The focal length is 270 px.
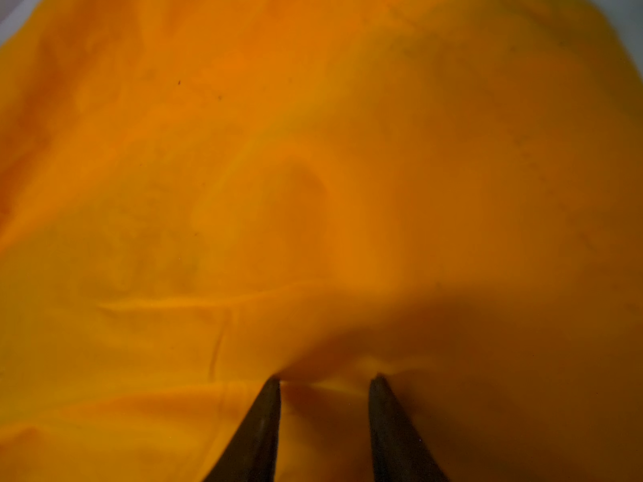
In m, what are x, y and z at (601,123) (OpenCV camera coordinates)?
(0.085, -0.033, 0.080)

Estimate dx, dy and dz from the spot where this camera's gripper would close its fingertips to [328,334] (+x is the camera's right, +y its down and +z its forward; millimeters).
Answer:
(2, -17, 2)

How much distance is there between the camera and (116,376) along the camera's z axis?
0.378 feet

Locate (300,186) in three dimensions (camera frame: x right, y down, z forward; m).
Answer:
(-0.008, -0.019, 0.102)

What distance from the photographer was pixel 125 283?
0.120m

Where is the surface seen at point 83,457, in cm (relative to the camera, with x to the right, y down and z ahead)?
(-10.1, 8.6, 11.8)

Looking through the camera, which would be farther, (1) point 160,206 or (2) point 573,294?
(1) point 160,206

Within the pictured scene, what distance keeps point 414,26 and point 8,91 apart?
0.208 metres

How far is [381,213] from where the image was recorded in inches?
3.72

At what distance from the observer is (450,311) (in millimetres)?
89

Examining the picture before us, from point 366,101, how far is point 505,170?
5.2cm

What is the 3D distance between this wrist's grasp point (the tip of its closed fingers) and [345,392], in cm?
0.8

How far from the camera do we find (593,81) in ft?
0.267

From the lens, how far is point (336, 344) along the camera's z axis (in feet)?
0.320

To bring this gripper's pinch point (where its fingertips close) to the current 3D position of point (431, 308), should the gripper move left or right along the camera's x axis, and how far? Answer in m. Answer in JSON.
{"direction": "right", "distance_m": 0.036}

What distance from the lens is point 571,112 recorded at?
8.2cm

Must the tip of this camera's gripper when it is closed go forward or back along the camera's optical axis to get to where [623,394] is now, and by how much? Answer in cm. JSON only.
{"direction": "back", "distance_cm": 2.2}

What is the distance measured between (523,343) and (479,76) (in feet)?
0.274

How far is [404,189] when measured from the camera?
0.094 metres

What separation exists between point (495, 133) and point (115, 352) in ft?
0.549

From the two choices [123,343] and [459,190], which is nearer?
[459,190]

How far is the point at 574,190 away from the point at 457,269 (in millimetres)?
40

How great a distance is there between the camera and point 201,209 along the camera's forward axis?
116mm

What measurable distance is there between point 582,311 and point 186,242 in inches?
5.50
